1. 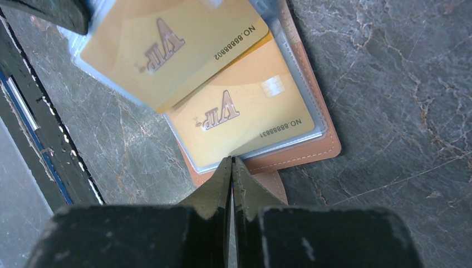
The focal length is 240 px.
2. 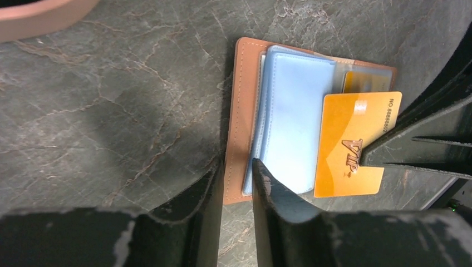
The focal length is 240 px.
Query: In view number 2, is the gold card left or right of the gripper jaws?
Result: right
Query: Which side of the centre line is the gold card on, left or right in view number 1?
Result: left
